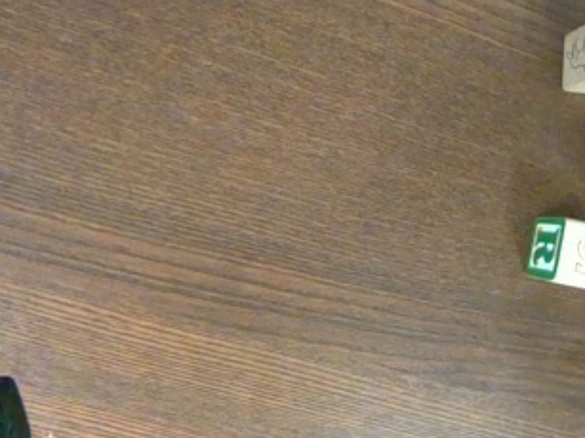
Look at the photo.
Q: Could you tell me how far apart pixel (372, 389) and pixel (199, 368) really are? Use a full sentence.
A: The distance separating pixel (372, 389) and pixel (199, 368) is roughly 82 mm.
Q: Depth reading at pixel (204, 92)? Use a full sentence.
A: The camera is separated from pixel (204, 92) by 291 mm.
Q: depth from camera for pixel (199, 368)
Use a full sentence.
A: Looking through the camera, pixel (199, 368) is about 290 mm away.
